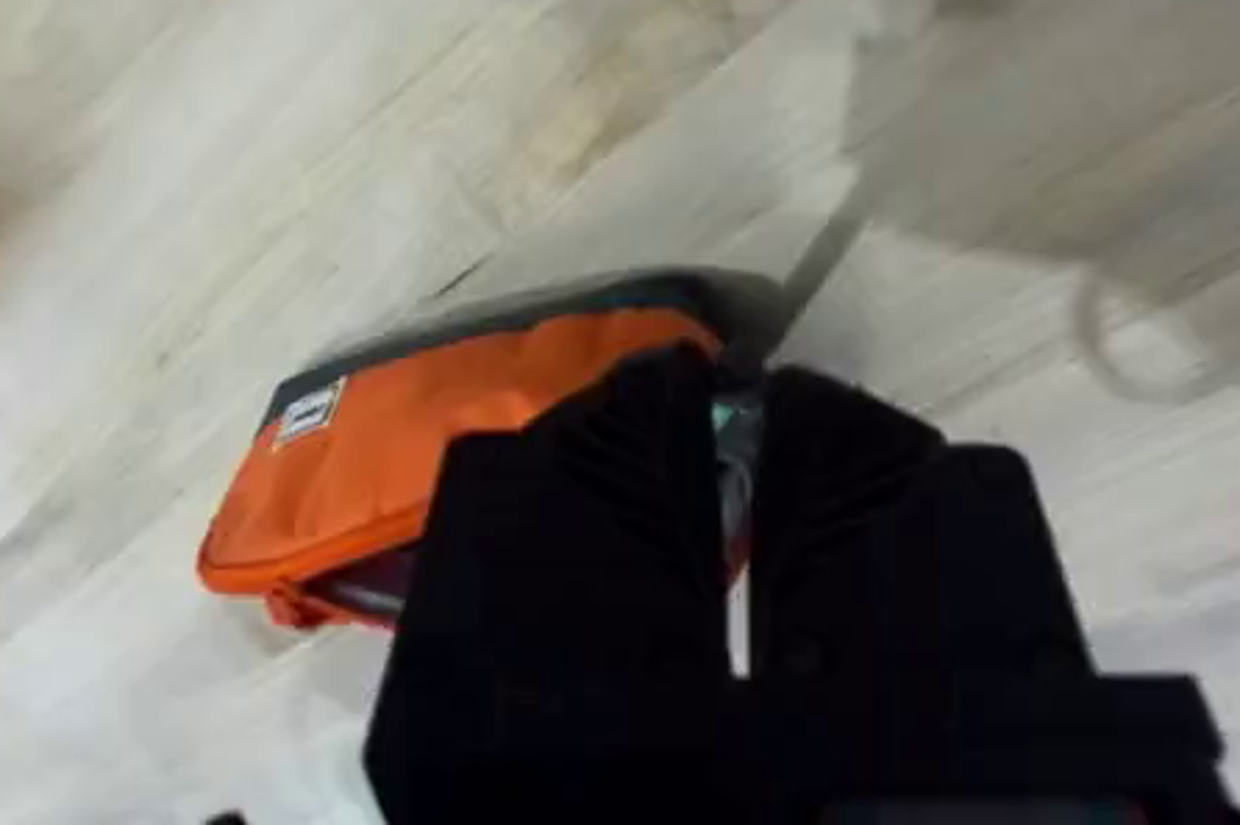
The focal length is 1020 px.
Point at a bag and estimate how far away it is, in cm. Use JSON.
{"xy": [318, 520], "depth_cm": 32.9}
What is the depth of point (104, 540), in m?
0.531
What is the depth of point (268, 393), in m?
0.447
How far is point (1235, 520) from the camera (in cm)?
31.8
